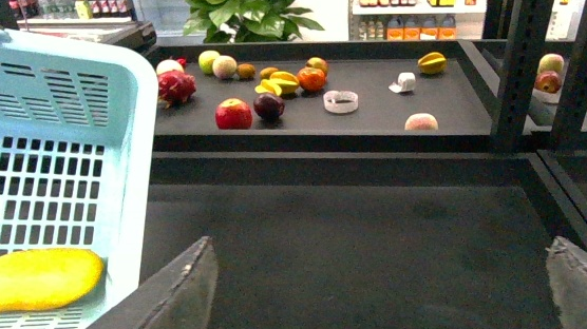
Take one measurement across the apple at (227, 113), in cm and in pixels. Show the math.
Real span ≈ 8.8 cm
Edges: (215, 113), (250, 113)
Span in pixels = 250 − 215 = 35 px
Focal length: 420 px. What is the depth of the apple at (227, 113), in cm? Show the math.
Distance = focal length × real span ÷ span in pixels = 420 × 8.8 ÷ 35 = 105.6 cm
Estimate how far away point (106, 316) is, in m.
0.069
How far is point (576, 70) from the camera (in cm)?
81.7
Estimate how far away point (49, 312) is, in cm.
44.2
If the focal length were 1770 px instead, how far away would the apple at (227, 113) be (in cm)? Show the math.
Distance = focal length × real span ÷ span in pixels = 1770 × 8.8 ÷ 35 = 445.0 cm
